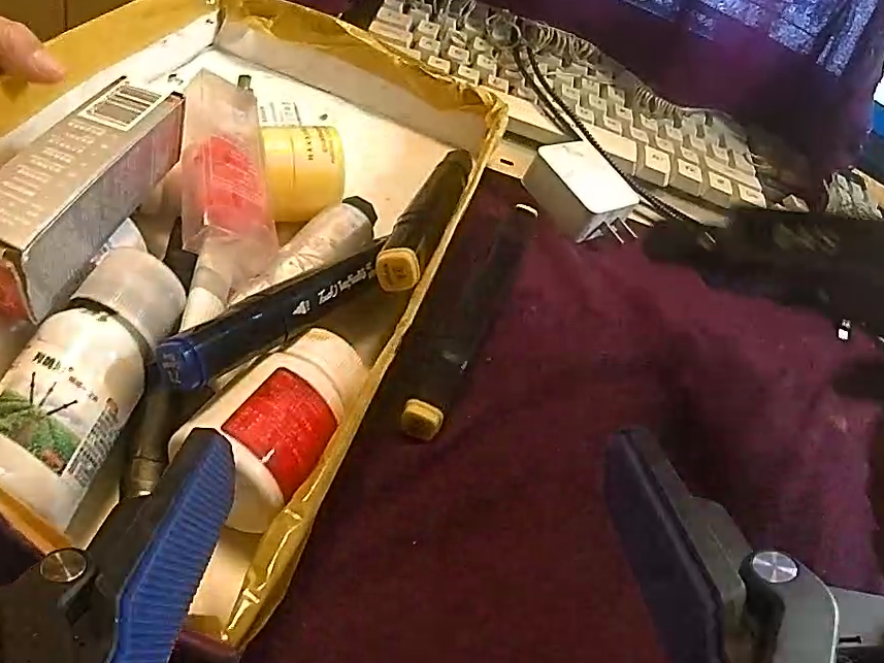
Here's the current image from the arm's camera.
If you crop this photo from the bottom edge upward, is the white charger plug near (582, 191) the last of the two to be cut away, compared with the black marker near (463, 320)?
yes

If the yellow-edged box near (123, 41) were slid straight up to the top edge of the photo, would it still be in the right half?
no

